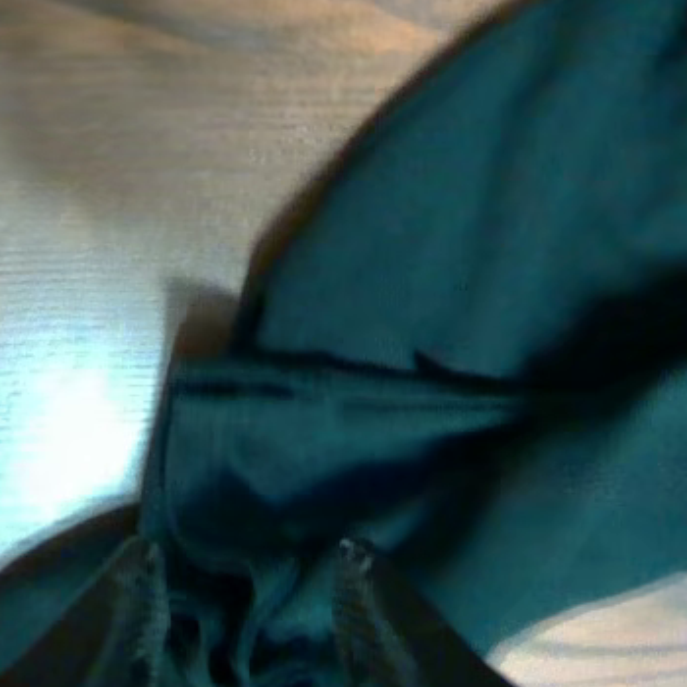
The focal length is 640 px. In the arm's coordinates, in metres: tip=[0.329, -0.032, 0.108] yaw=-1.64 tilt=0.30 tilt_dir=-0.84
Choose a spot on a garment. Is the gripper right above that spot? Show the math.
Garment: pixel (538, 387)
Where the gripper would land: (176, 370)
Error right in the image ≈ 0.125 m
Error up in the image ≈ -0.010 m
Image right, in the arm's axes = (cos(yaw), sin(yaw)) = (cos(-1.64), sin(-1.64)) = (-0.069, -0.998)
Image up, in the arm's axes = (-sin(yaw), cos(yaw)) = (0.998, -0.069)
Move = error right * image right + error up * image up = 0.125 * (-0.069, -0.998) + (-0.010) * (0.998, -0.069) = (-0.019, -0.124) m
Target = tip + move = (0.329, -0.032) + (-0.019, -0.124) = (0.310, -0.156) m
Distance to move = sqrt((-0.019)^2 + (-0.124)^2) = 0.125 m
Lined up (within 0.02 m)? 0.125 >= 0.02, so no
